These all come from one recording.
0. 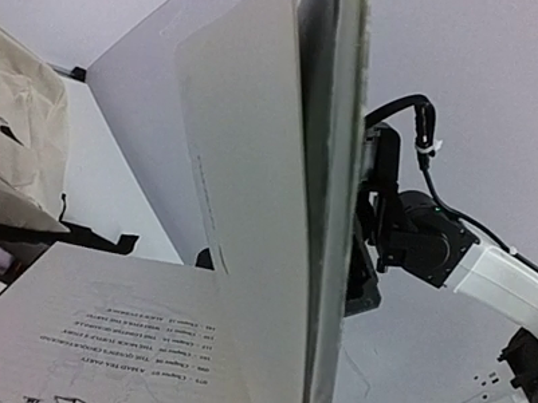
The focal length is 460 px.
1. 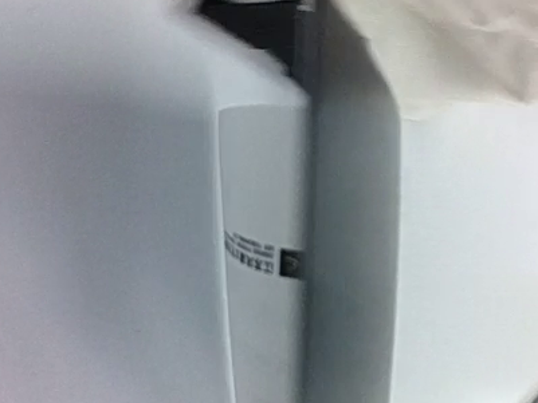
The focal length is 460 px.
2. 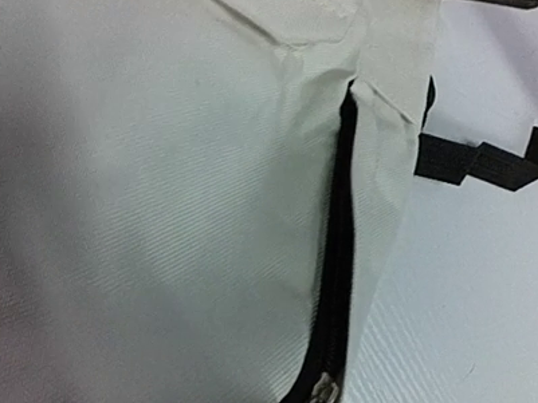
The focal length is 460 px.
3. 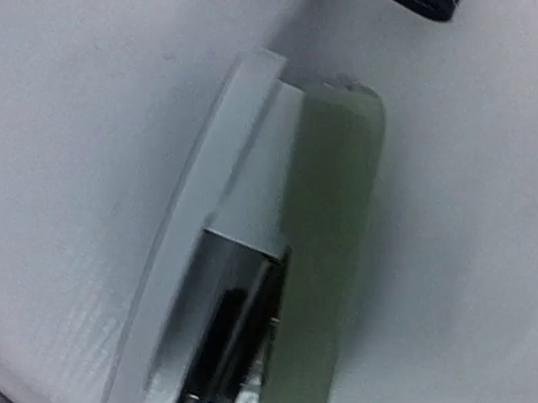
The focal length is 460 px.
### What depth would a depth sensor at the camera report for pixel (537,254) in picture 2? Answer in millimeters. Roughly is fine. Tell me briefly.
Pixel (537,254) in picture 2 sits about 290mm away.

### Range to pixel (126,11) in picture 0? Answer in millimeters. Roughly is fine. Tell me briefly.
Looks like 744mm.

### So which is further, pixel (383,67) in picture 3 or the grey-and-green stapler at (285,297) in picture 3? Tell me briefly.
Looks like pixel (383,67) in picture 3.

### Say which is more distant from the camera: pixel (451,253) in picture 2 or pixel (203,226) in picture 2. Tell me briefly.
Farther: pixel (451,253) in picture 2

